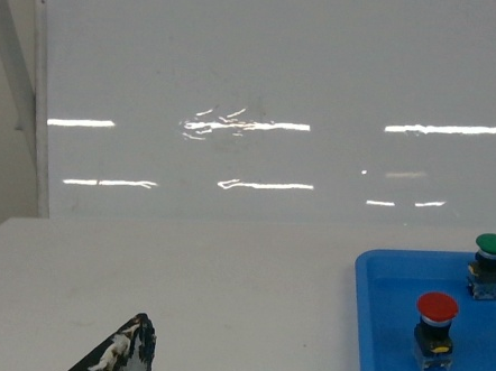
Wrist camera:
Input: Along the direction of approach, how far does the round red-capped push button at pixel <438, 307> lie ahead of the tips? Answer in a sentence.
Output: Depth-wise, along the approach, the round red-capped push button at pixel <438, 307> lies in front of the fingers by 25.1 centimetres.
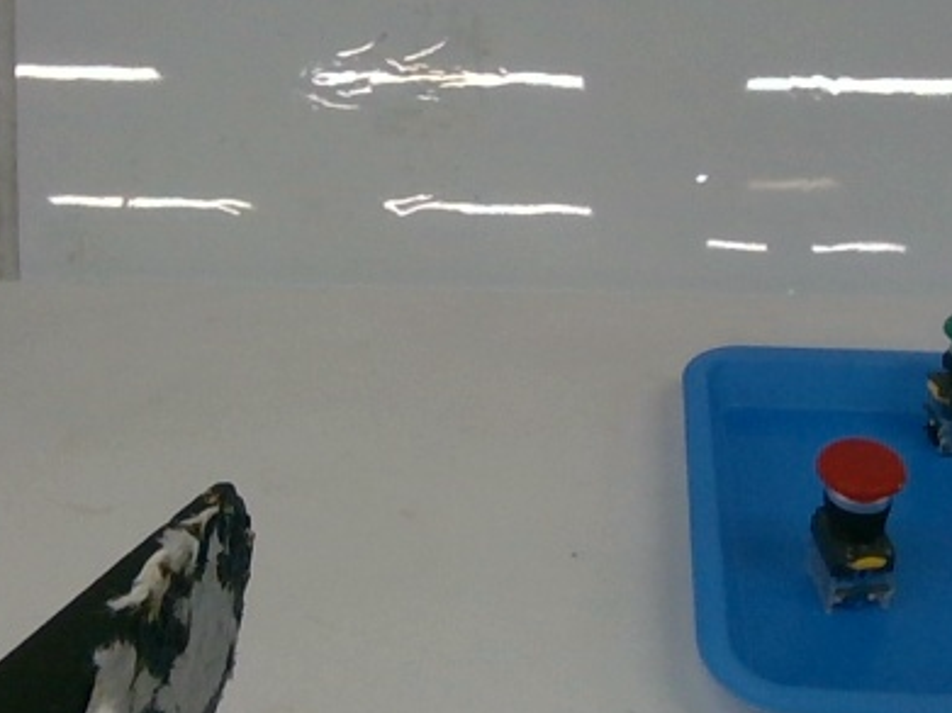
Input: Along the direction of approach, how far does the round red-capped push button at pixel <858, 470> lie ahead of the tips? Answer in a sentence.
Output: Depth-wise, along the approach, the round red-capped push button at pixel <858, 470> lies in front of the fingers by 25.3 centimetres.
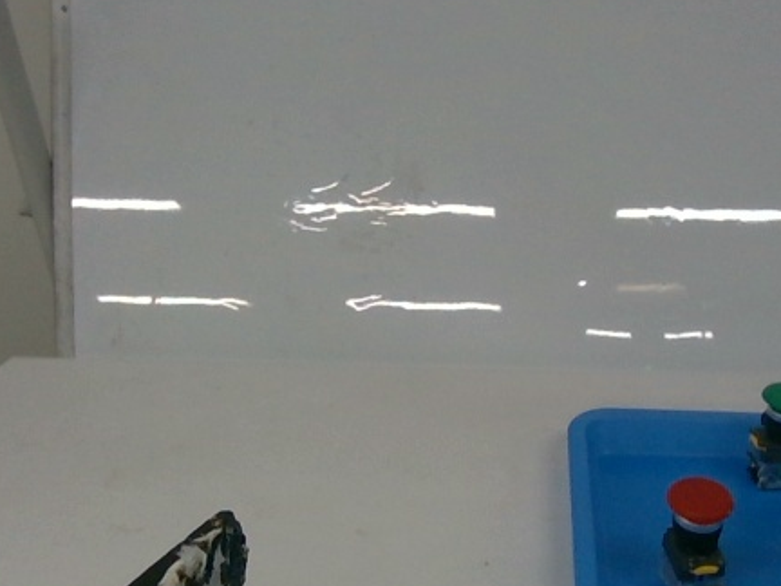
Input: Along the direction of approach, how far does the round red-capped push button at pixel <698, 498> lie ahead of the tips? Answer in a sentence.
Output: Depth-wise, along the approach, the round red-capped push button at pixel <698, 498> lies in front of the fingers by 25.4 centimetres.
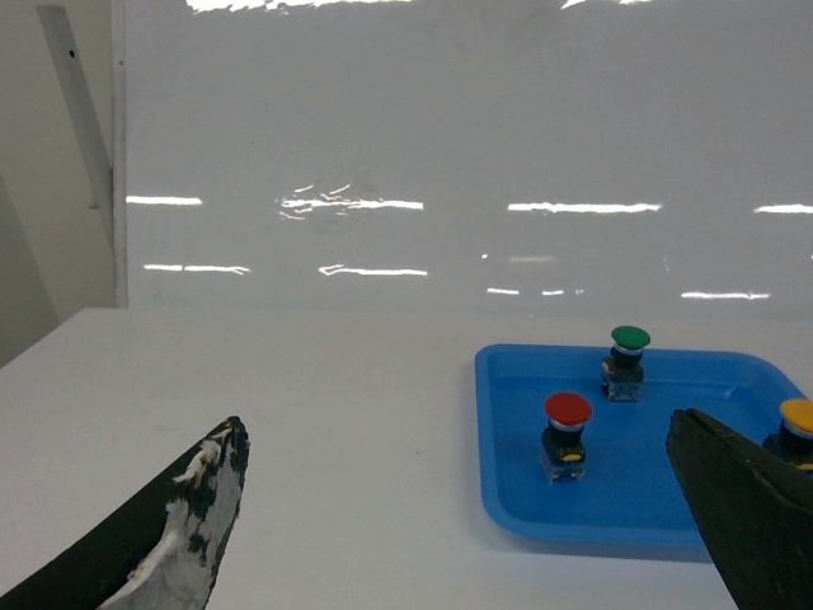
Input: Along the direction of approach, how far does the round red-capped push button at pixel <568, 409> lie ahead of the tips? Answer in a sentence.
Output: Depth-wise, along the approach, the round red-capped push button at pixel <568, 409> lies in front of the fingers by 25.1 centimetres.
